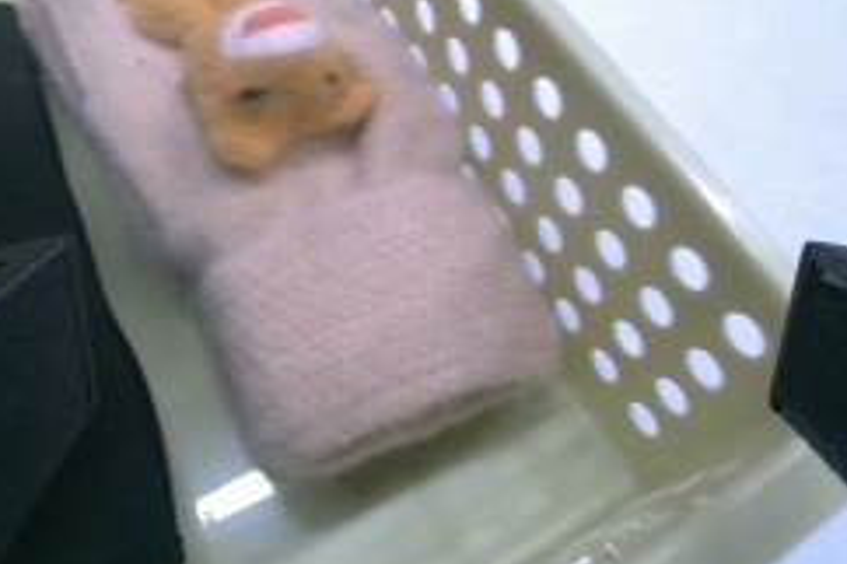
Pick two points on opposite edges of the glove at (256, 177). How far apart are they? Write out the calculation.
True span ≈ 7.8 cm
Edges: (145, 237), (428, 85)
Apparent span = √((428 − 145)² + (237 − 85)²) = 321 px
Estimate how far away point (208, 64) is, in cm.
17.3
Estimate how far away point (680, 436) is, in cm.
16.2
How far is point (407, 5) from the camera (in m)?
0.192
